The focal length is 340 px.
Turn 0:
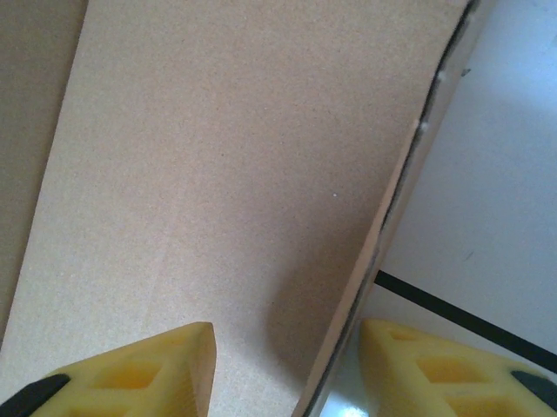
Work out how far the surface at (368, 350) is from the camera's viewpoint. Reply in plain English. From the look of it, the surface at (368, 350) is 3 inches from the camera.
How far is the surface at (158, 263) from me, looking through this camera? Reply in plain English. The z-distance from the camera to the surface at (158, 263) is 5 inches.
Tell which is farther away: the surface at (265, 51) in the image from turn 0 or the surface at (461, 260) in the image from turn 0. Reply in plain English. When the surface at (265, 51) in the image from turn 0 and the surface at (461, 260) in the image from turn 0 are compared by camera distance, the farther is the surface at (265, 51) in the image from turn 0.
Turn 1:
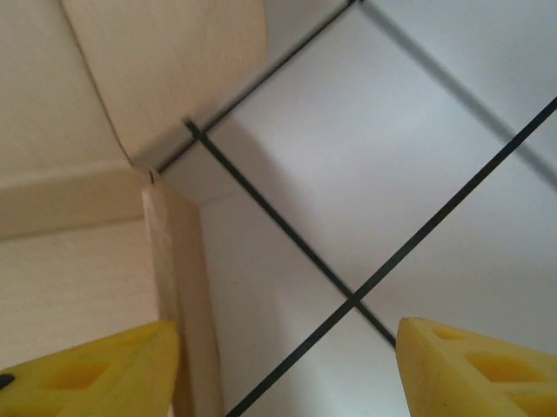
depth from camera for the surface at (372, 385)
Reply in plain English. Seen from the camera, the surface at (372, 385) lies at a depth of 6 inches.
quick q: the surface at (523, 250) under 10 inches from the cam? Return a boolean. True
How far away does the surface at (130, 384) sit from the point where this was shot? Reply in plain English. The camera sees the surface at (130, 384) at a depth of 3 inches.
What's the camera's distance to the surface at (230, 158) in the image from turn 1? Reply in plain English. Relative to the camera, the surface at (230, 158) in the image from turn 1 sits at a depth of 6 inches.
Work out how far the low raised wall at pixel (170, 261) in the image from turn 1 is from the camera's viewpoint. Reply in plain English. From the look of it, the low raised wall at pixel (170, 261) in the image from turn 1 is 4 inches from the camera.
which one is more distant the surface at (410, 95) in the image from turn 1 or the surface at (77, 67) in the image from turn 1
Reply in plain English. When the surface at (410, 95) in the image from turn 1 and the surface at (77, 67) in the image from turn 1 are compared by camera distance, the farther is the surface at (410, 95) in the image from turn 1.
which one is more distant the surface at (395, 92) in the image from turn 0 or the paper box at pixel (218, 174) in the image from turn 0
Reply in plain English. Between the surface at (395, 92) in the image from turn 0 and the paper box at pixel (218, 174) in the image from turn 0, the one lying at greater depth is the paper box at pixel (218, 174) in the image from turn 0.
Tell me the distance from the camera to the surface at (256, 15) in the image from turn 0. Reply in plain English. From the lens, the surface at (256, 15) in the image from turn 0 is about 4 inches away.
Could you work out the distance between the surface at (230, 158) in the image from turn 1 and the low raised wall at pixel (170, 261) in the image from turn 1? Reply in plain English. The straight-line distance between the surface at (230, 158) in the image from turn 1 and the low raised wall at pixel (170, 261) in the image from turn 1 is 3 inches.
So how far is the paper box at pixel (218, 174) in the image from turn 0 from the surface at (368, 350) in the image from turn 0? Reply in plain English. Measured in 3D, the distance from the paper box at pixel (218, 174) in the image from turn 0 to the surface at (368, 350) in the image from turn 0 is 3 inches.
